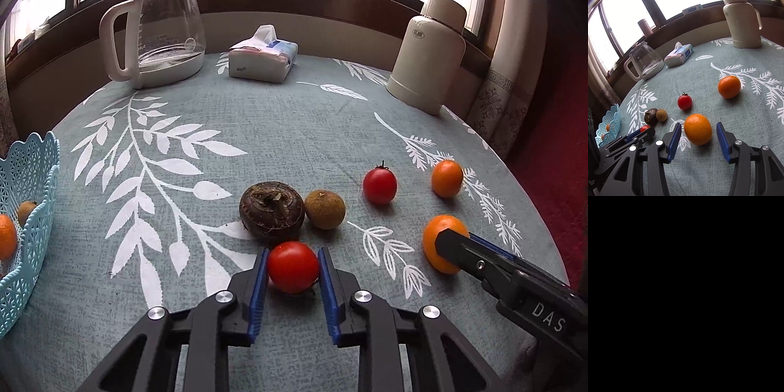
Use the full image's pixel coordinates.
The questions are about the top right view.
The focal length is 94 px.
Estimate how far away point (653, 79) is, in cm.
37.1
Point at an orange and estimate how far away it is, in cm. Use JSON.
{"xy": [698, 129], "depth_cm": 10.8}
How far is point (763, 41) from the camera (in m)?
0.274
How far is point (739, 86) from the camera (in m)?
0.147
